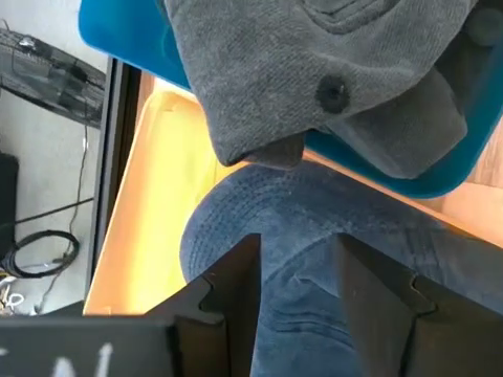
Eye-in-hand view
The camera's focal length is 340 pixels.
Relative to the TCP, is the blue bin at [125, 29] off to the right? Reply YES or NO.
NO
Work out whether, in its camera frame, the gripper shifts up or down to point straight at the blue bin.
up
